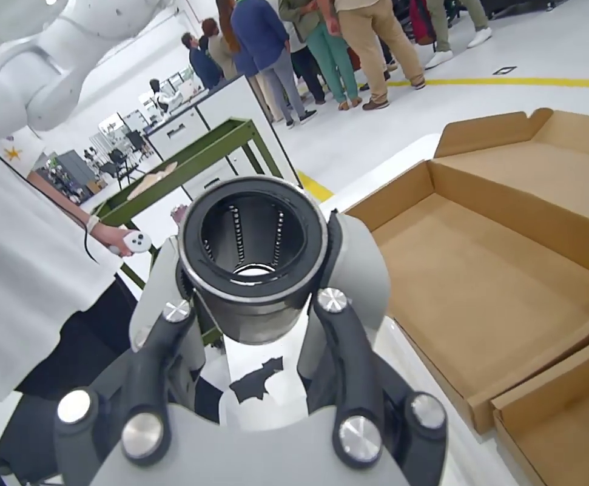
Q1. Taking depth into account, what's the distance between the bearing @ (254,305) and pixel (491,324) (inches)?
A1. About 13.1 in.

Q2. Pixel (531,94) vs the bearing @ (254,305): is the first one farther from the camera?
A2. Yes.

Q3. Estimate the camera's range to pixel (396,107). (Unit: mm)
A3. 2608 mm.

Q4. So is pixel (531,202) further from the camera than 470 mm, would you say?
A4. No.

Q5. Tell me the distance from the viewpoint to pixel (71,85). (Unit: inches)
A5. Roughly 16.8 in.

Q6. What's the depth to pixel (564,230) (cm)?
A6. I'd say 32.6 cm.

